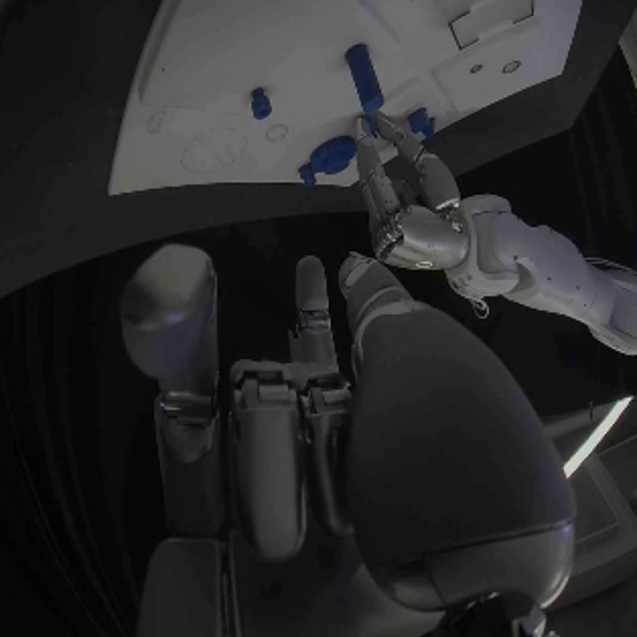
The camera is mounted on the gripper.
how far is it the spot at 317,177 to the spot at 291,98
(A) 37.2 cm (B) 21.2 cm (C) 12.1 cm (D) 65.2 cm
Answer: B
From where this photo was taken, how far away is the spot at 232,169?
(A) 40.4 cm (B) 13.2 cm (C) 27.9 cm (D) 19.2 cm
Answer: C
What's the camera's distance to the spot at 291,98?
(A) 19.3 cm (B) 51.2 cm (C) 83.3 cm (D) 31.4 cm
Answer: A
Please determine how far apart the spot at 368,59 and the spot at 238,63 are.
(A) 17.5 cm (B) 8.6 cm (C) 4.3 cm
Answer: B
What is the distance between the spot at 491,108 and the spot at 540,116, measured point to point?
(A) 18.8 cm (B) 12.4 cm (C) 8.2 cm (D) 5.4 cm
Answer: A
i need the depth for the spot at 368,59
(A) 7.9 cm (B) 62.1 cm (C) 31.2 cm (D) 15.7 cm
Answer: D
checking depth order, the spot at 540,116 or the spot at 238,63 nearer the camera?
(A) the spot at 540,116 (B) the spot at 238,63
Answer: B
